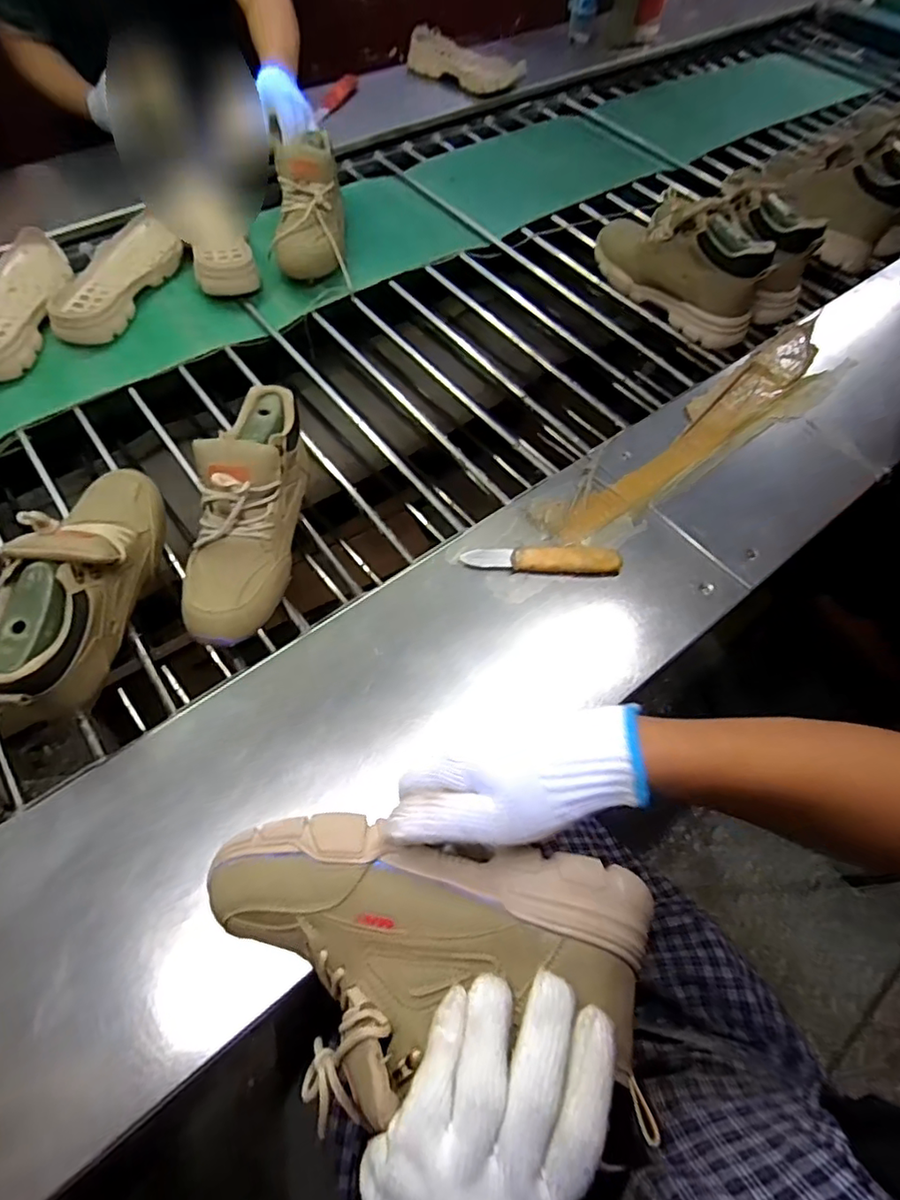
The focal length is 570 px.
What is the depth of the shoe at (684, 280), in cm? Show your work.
Opposite edges: (604, 226), (750, 325)
Physical size across the view ~ 25.4 cm
Apparent size = sqrt((750 - 604)**2 + (325 - 226)**2) = 176 px
Depth = focal length * physical size / apparent size = 570 * 25.4 / 176 = 82.3 cm
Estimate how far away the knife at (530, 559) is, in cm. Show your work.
Opposite edges: (459, 561), (622, 561)
Physical size across the view ~ 16.7 cm
Apparent size = 622 - 459 = 163 px
Depth = focal length * physical size / apparent size = 570 * 16.7 / 163 = 58.4 cm
